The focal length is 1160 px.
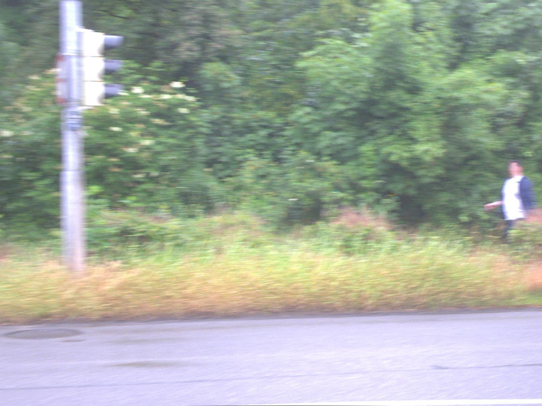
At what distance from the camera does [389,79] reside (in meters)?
19.9

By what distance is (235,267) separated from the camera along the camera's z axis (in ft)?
43.2

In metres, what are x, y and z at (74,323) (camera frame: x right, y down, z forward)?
(-2.09, 1.28, 12.36)

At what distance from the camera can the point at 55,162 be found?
2158 cm

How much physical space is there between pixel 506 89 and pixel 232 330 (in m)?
8.12

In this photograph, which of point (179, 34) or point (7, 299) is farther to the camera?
point (179, 34)

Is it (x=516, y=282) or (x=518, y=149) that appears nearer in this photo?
(x=516, y=282)

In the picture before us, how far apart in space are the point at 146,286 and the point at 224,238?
5.83 ft

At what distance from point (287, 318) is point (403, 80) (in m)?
8.06

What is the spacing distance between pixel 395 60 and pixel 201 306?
7.78 meters

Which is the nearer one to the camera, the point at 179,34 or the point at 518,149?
the point at 518,149

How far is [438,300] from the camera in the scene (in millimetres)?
13445

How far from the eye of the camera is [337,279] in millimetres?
13198

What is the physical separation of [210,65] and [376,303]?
39.4 ft

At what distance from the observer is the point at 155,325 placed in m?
12.4

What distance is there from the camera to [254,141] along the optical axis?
892 inches

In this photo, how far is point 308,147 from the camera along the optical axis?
23805mm

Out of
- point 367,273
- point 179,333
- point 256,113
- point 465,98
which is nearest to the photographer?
point 179,333

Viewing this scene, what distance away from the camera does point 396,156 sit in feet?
65.3

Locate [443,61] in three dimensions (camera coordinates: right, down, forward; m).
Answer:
(3.06, -2.50, 20.54)

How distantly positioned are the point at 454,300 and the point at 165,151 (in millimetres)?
8930

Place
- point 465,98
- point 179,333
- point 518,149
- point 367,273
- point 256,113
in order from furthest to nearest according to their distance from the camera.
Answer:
1. point 256,113
2. point 518,149
3. point 465,98
4. point 367,273
5. point 179,333

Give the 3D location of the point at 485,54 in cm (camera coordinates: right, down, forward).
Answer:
(419, -289, 2269)
